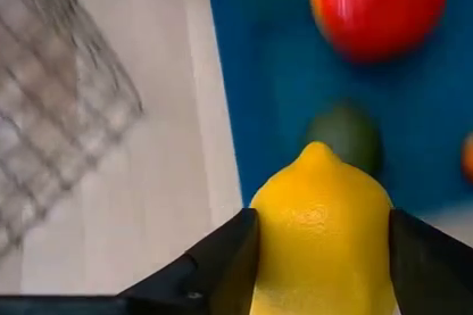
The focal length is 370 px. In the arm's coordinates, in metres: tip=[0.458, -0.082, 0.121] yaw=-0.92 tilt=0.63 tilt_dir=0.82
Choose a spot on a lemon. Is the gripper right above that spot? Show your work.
Lemon: pixel (321, 251)
Spot straight below the gripper: (316, 226)
Gap right in the picture ≈ 0.001 m
Gap up in the picture ≈ -0.007 m
Picture right, in the arm's axes = (cos(yaw), sin(yaw)) = (cos(-0.92), sin(-0.92)) = (0.606, -0.796)
Picture up, in the arm's axes = (-sin(yaw), cos(yaw)) = (0.796, 0.606)
Move = gap right × picture right + gap up × picture up = 0.001 × (0.606, -0.796) + (-0.007) × (0.796, 0.606) = (-0.005, -0.005) m
New position = tip + move = (0.458, -0.082) + (-0.005, -0.005) = (0.453, -0.087) m
Distance to move = √((-0.005)² + (-0.005)²) = 0.007 m
Lined up (within 0.02 m)? 0.007 < 0.02, so yes
